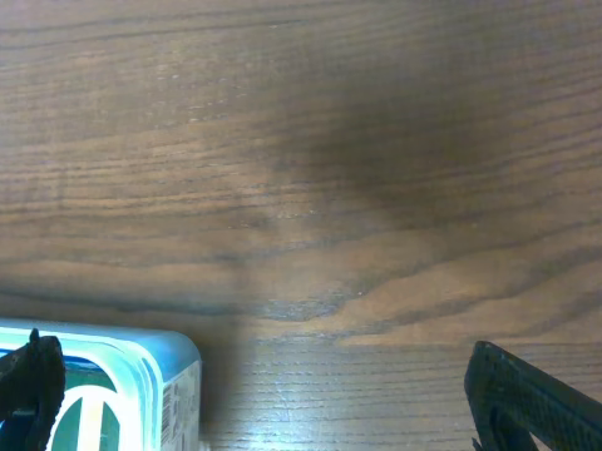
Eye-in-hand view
Query: Measure pixel <350, 248> to pixel <536, 318>, straight line. Answer in m.
Result: 0.099
Query: Roughly how far is pixel <287, 149> from pixel <190, 315> in the actual scene (m)?
Result: 0.112
Query: What's the as-the-crow-flies distance from pixel <62, 168> to pixel <3, 227> (m)?
Result: 0.055
Query: Please tell me the depth of pixel <287, 149> as seen from the camera. Answer in m.
Result: 0.240
Query: At what distance from the camera does pixel <3, 227> appear (m)?
Result: 0.246
Query: I'm checking: pixel <62, 168> further than 0.6 m from the camera? (yes/no)
Result: no
Query: Report the depth value at pixel <4, 231>. Answer in m.
Result: 0.246
